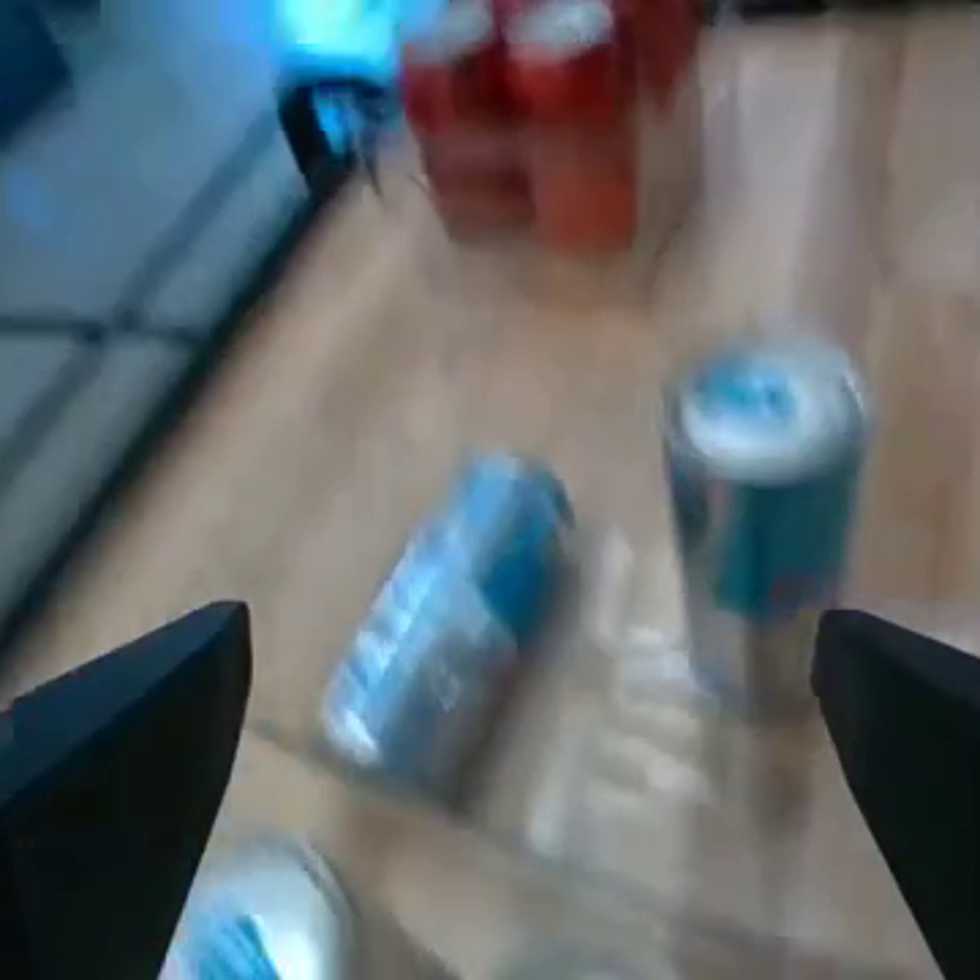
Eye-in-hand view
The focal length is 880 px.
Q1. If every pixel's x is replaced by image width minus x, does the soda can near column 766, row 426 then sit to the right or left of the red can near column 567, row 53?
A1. left

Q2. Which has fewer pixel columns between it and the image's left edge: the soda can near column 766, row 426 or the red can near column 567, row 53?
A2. the red can

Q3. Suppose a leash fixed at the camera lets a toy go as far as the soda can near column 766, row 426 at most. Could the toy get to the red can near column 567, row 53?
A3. no

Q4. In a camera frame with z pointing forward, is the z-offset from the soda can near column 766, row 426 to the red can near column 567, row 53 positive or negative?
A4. positive

